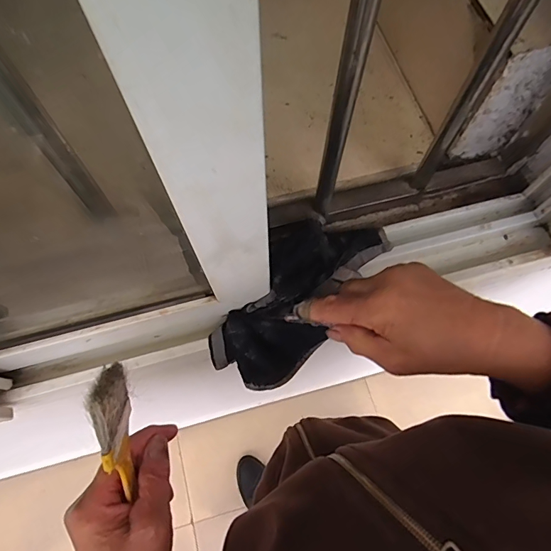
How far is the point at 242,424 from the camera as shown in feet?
3.99

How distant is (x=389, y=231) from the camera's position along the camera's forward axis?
0.43m

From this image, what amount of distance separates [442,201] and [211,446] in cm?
98.5

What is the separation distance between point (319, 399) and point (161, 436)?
954mm

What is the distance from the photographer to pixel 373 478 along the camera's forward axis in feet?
0.82

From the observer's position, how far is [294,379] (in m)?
1.23

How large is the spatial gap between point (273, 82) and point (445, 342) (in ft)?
1.37

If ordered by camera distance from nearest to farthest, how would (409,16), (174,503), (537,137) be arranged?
(537,137)
(409,16)
(174,503)

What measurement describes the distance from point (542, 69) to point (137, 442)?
50.9 centimetres

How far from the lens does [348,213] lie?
19.45 inches

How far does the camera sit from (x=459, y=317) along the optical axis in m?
0.28

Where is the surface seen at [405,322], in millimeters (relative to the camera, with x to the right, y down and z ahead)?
(89, 32, 279)

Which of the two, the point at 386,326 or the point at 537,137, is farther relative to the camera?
the point at 537,137

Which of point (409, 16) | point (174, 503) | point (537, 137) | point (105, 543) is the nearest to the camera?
point (105, 543)

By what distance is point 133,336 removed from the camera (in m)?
0.41

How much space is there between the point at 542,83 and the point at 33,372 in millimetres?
592

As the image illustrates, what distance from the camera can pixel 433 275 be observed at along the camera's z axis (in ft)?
1.02

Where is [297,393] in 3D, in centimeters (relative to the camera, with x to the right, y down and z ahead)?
(6.7, 35.3, 122.6)

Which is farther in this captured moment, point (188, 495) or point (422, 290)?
point (188, 495)

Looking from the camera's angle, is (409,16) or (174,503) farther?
(174,503)

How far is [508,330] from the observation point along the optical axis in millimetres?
268

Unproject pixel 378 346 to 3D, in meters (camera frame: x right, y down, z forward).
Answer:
(0.076, 0.053, 0.304)

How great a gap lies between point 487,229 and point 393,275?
0.21 metres
